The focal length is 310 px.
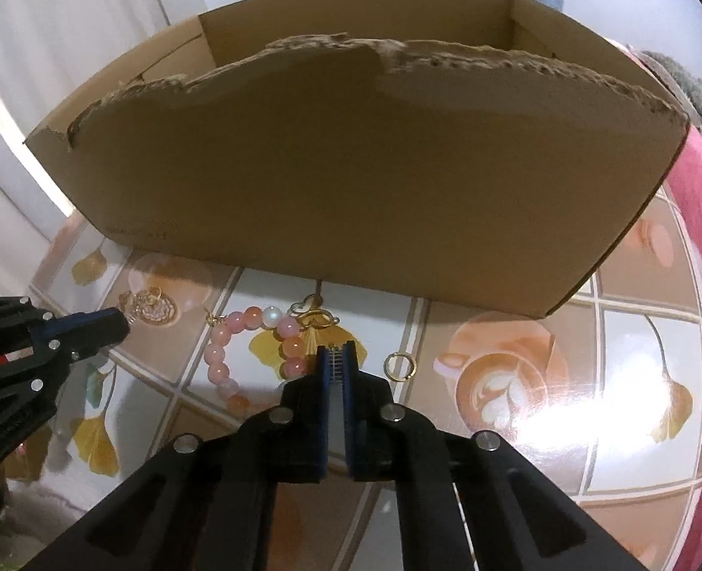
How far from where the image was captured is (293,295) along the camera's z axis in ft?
0.482

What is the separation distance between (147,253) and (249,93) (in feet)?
0.532

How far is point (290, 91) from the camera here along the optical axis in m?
0.059

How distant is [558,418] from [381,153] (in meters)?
0.127

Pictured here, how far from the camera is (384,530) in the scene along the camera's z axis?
91 millimetres

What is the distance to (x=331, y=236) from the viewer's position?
110 millimetres

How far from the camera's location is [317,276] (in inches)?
5.67

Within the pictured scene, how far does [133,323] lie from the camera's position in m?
0.148

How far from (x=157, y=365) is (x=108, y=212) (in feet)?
0.301

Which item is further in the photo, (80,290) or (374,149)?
(80,290)

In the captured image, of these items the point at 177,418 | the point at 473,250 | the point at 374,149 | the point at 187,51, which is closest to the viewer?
the point at 374,149

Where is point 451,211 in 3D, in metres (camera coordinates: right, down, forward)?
(0.029, -0.021, 0.084)

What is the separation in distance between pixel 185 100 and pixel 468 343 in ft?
0.448

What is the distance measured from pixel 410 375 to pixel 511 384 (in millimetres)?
45

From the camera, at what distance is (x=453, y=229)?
9.0 centimetres

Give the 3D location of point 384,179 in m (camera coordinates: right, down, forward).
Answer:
(0.009, -0.028, 0.079)

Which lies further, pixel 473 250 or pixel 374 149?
pixel 473 250

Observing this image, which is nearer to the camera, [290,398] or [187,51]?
[290,398]

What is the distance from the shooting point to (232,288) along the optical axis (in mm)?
152

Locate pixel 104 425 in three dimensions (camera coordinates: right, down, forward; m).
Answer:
(-0.135, 0.079, 0.116)

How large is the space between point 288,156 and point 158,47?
239 mm

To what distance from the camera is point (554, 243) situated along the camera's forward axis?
0.082 meters

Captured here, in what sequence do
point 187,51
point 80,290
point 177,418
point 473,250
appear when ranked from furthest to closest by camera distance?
point 187,51, point 80,290, point 177,418, point 473,250
